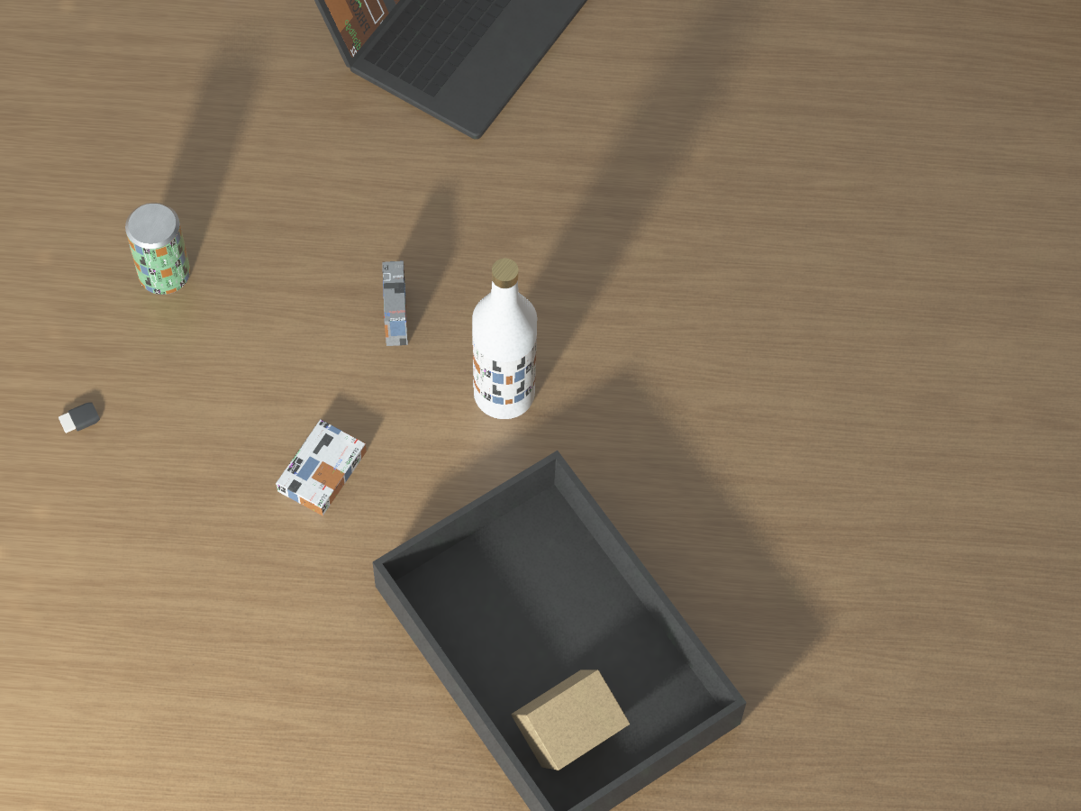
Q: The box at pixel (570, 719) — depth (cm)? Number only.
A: 265
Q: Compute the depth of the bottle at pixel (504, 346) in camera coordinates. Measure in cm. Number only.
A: 275
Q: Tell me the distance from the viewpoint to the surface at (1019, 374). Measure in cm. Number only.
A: 295
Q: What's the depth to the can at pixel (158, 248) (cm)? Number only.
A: 288
